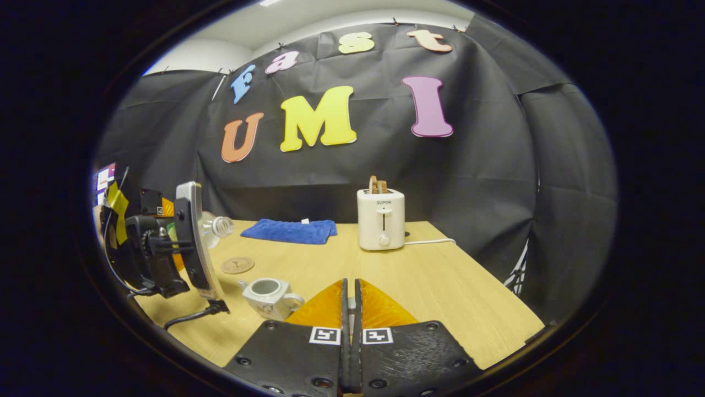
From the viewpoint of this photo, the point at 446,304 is 20.8 cm away.
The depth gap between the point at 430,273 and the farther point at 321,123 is 36.0 cm.
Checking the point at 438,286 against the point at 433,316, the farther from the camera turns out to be the point at 438,286.
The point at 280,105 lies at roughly 70.8 cm from the camera.
